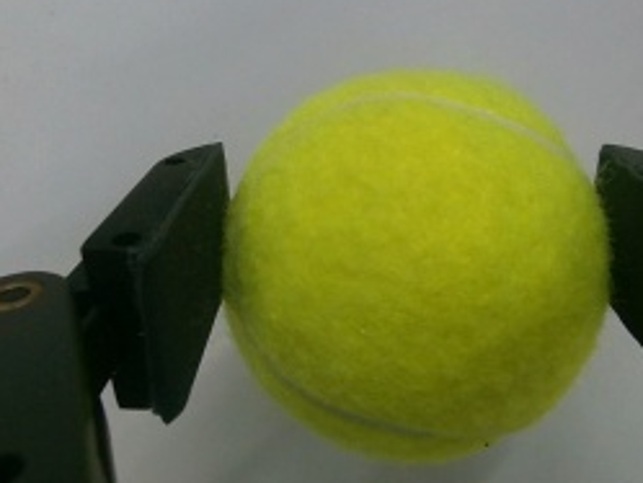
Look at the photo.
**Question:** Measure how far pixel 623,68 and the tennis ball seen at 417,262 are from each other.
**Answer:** Taking depth into account, pixel 623,68 and the tennis ball seen at 417,262 are 136 millimetres apart.

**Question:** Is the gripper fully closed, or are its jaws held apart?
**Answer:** The gripper is partly open, with its jaws held apart around an object.

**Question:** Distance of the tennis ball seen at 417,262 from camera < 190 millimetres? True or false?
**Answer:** True

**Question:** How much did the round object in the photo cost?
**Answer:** Can't tell from the photo.

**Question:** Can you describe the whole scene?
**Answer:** A fuzzy yellow-green tennis ball with pale curved seams sits between two dark gripper jaws. The background is a plain, light grey surface, and part of the dark gripper mechanism shows at the left edge.

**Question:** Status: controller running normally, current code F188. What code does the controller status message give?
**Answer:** F188

